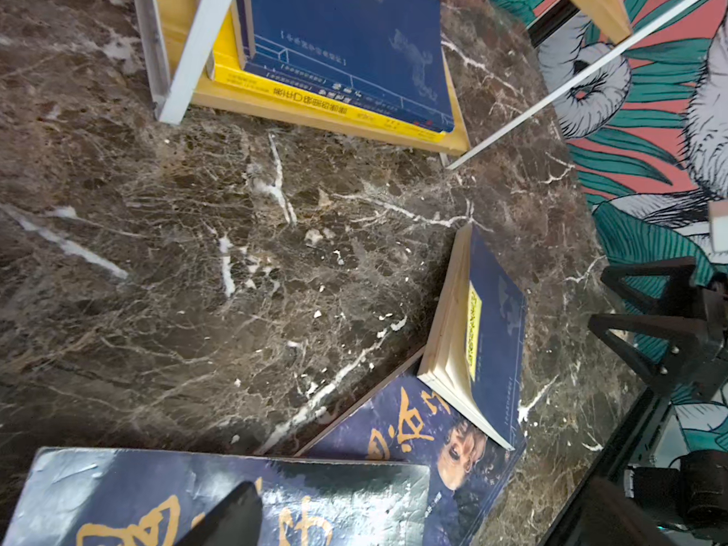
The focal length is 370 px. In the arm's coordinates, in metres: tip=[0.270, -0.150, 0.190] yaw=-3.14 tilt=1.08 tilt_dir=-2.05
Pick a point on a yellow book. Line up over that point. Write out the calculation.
Yellow book: pixel (222, 65)
Spot straight below the gripper: (217, 487)
Error right in the picture ≈ -0.059 m
Error up in the picture ≈ 0.219 m
Picture right, in the arm's axes = (cos(yaw), sin(yaw)) = (cos(-3.14), sin(-3.14)) = (-1.000, -0.002)
Picture up, in the arm's axes = (-sin(yaw), cos(yaw)) = (0.002, -1.000)
Move = error right × picture right + error up × picture up = -0.059 × (-1.000, -0.002) + 0.219 × (0.002, -1.000) = (0.059, -0.219) m
New position = tip + move = (0.270, -0.150) + (0.059, -0.219) = (0.329, -0.369) m
Length of the move = √(0.059² + (-0.219)²) = 0.227 m
Lined up to begin with (within 0.02 m)? 0.227 ≥ 0.02, so no
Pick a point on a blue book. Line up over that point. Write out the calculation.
Blue book: pixel (344, 28)
Spot straight below the gripper: (217, 487)
Error right in the picture ≈ 0.005 m
Error up in the picture ≈ 0.287 m
Picture right, in the arm's axes = (cos(yaw), sin(yaw)) = (cos(-3.14), sin(-3.14)) = (-1.000, -0.002)
Picture up, in the arm's axes = (-sin(yaw), cos(yaw)) = (0.002, -1.000)
Move = error right × picture right + error up × picture up = 0.005 × (-1.000, -0.002) + 0.287 × (0.002, -1.000) = (-0.004, -0.287) m
New position = tip + move = (0.270, -0.150) + (-0.004, -0.287) = (0.266, -0.437) m
Length of the move = √((-0.004)² + (-0.287)²) = 0.287 m
Lined up to begin with (within 0.02 m)? 0.287 ≥ 0.02, so no
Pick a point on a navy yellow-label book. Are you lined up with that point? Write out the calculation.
Navy yellow-label book: pixel (108, 504)
Spot straight below the gripper: (217, 487)
Error right in the picture ≈ -0.050 m
Error up in the picture ≈ -0.006 m
Picture right, in the arm's axes = (cos(yaw), sin(yaw)) = (cos(-3.14), sin(-3.14)) = (-1.000, -0.002)
Picture up, in the arm's axes = (-sin(yaw), cos(yaw)) = (0.002, -1.000)
Move = error right × picture right + error up × picture up = -0.050 × (-1.000, -0.002) + (-0.006) × (0.002, -1.000) = (0.050, 0.006) m
New position = tip + move = (0.270, -0.150) + (0.050, 0.006) = (0.320, -0.144) m
Length of the move = √(0.050² + 0.006²) = 0.050 m
Lined up (within 0.02 m)? 0.050 ≥ 0.02, so no
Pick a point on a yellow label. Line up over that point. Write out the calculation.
Yellow label: pixel (473, 295)
Spot straight below the gripper: (217, 487)
Error right in the picture ≈ 0.192 m
Error up in the picture ≈ 0.155 m
Picture right, in the arm's axes = (cos(yaw), sin(yaw)) = (cos(-3.14), sin(-3.14)) = (-1.000, -0.002)
Picture up, in the arm's axes = (-sin(yaw), cos(yaw)) = (0.002, -1.000)
Move = error right × picture right + error up × picture up = 0.192 × (-1.000, -0.002) + 0.155 × (0.002, -1.000) = (-0.192, -0.155) m
New position = tip + move = (0.270, -0.150) + (-0.192, -0.155) = (0.078, -0.305) m
Length of the move = √((-0.192)² + (-0.155)²) = 0.247 m
Lined up to begin with (within 0.02 m)? 0.247 ≥ 0.02, so no
